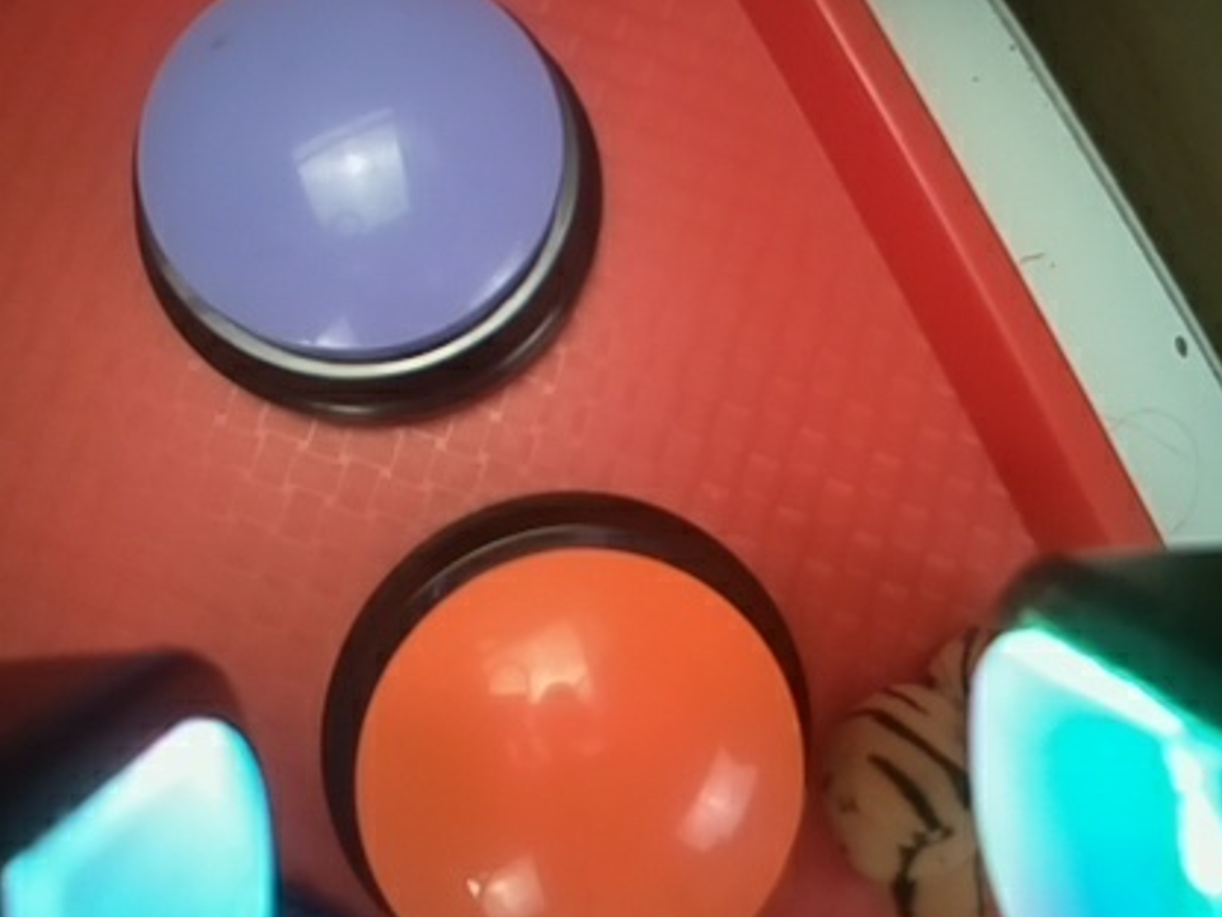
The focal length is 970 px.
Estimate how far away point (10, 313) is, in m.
0.179
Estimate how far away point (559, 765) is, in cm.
14.5
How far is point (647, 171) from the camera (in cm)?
19.7
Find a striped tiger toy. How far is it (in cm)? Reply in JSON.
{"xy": [909, 815], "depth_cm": 16.3}
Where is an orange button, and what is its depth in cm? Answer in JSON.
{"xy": [580, 774], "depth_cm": 14.5}
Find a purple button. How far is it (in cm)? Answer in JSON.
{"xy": [353, 166], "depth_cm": 15.5}
